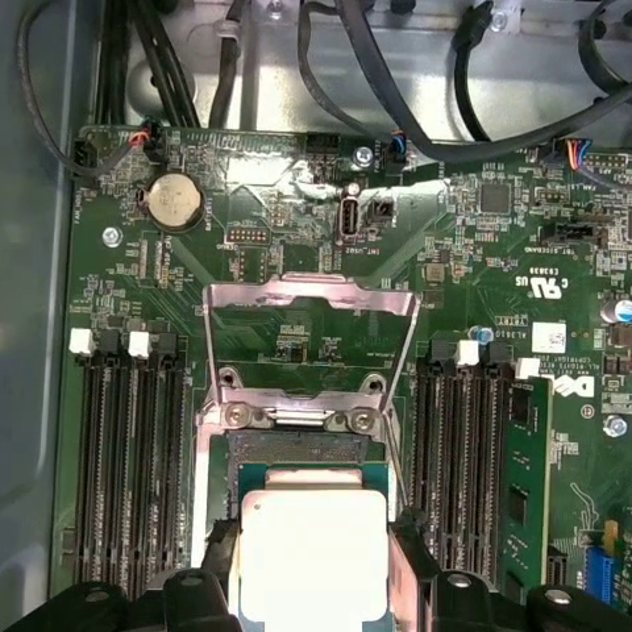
Input: Which way would a fan aimed from the coin battery @ (175, 199) at the cpu push the air, left or right as seen by the camera?
Output: Right.
Input: If the picture were rotated 90 degrees to the left, would the cpu sit above or below the coin battery @ (175, 199)?
Output: Above.
